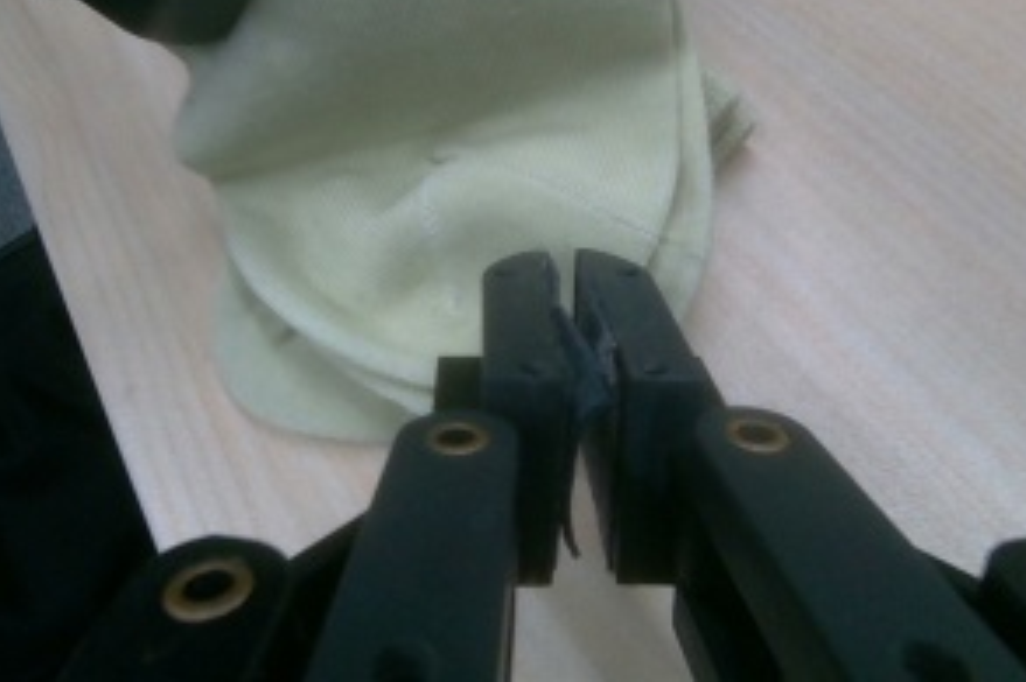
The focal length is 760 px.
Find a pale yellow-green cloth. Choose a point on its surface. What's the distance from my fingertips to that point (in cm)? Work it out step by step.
Where the fingertips would meet: pixel (549, 306), depth: about 11.2 cm
Pale yellow-green cloth: pixel (446, 117), depth: about 11.2 cm
Ahead = object depth - fingertip depth = 11.2 - 11.2 = 0.0 cm
Right of the fingertips: about -1.5 cm
Down from the fingertips: about -2.8 cm
Total distance = sqrt(ahead^2 + right^2 + down^2) = sqrt(0.0^2 + (-1.5)^2 + (-2.8)^2) = 3.2 cm
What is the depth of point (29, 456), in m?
0.234
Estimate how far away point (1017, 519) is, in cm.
10.4
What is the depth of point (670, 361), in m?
0.073
